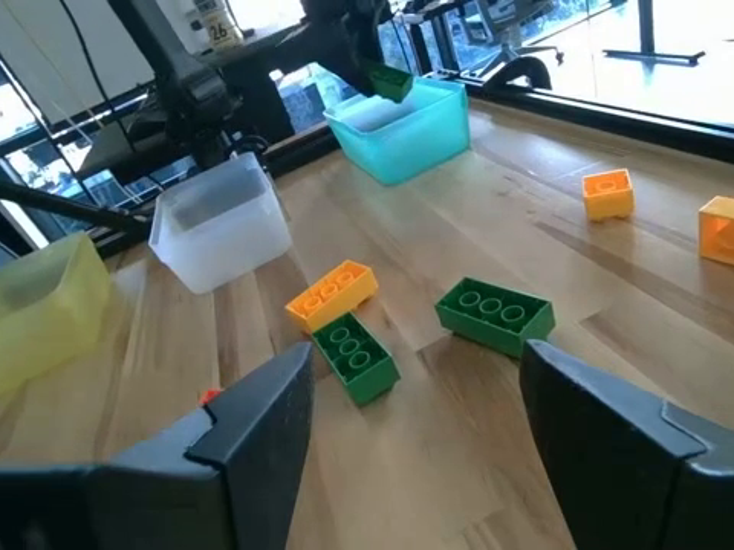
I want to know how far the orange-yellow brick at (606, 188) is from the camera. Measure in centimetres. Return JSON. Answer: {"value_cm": 35.3}
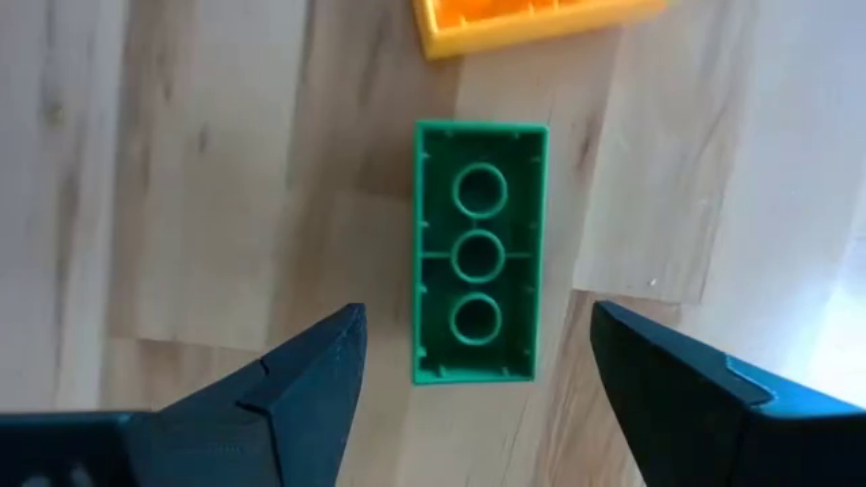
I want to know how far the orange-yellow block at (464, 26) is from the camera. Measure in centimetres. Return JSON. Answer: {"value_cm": 10.0}
